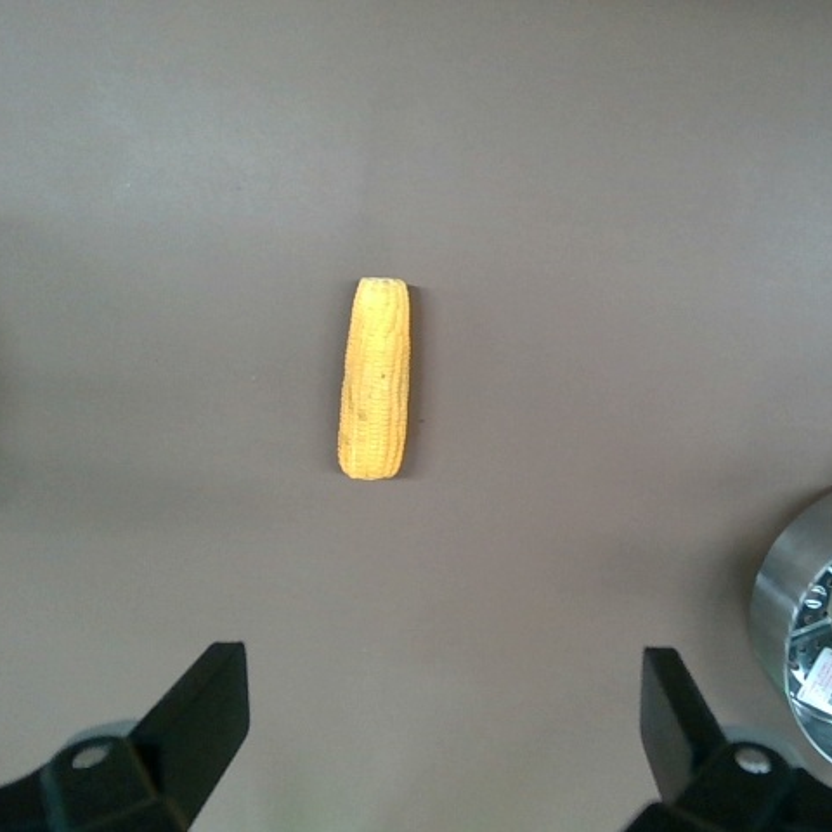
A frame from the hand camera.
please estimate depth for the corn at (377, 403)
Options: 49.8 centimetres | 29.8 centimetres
49.8 centimetres
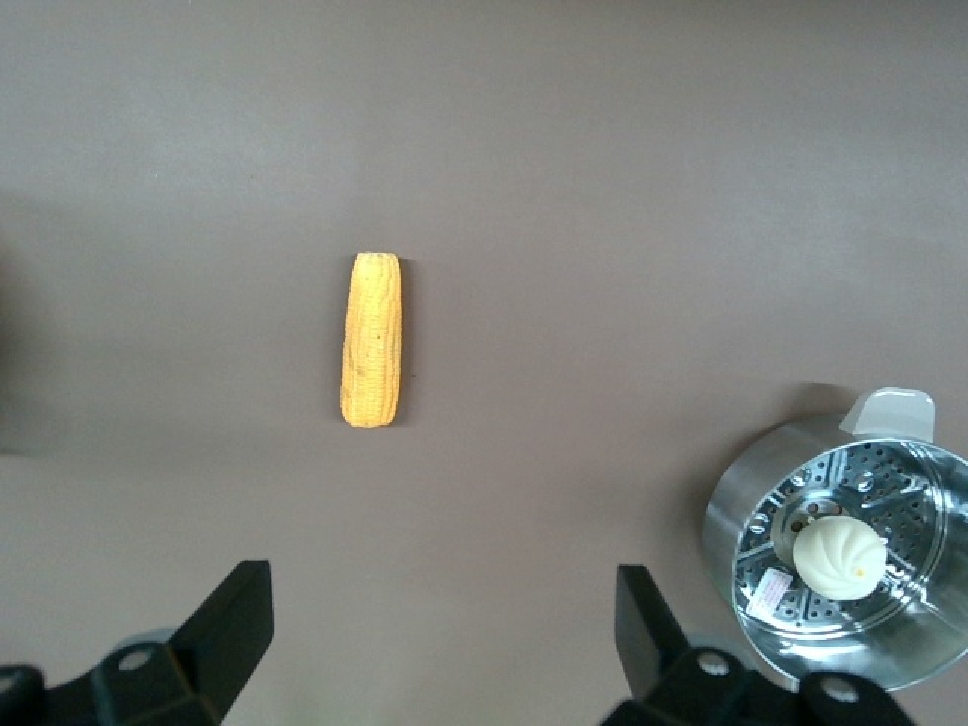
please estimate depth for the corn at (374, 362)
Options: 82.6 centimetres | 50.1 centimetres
50.1 centimetres
